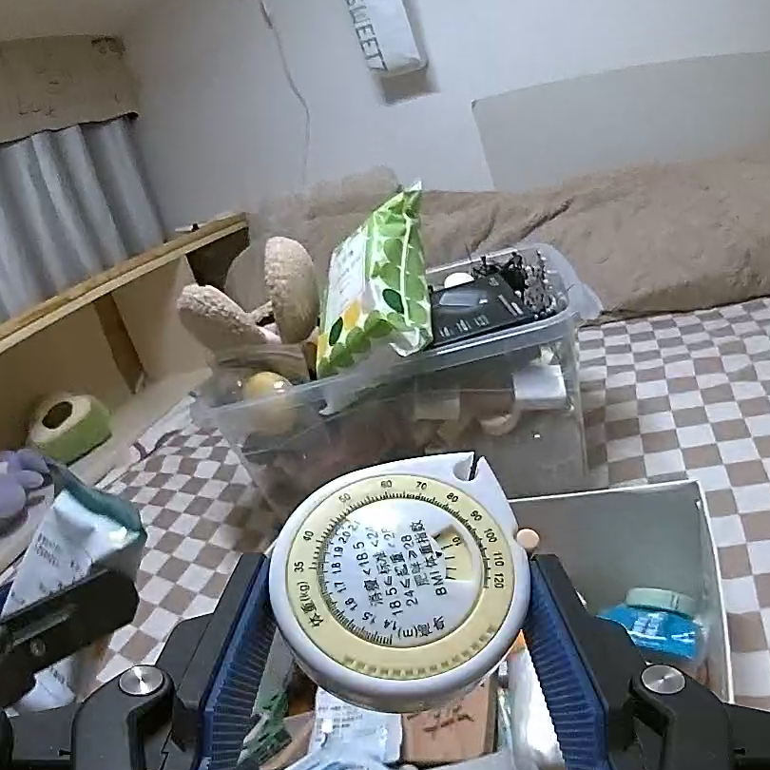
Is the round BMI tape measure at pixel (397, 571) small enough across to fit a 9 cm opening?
Yes
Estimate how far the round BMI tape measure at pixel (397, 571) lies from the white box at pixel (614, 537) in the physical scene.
Approximately 0.303 m
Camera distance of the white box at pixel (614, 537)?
Approximately 0.367 m
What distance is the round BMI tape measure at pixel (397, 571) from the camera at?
Approximately 0.106 m
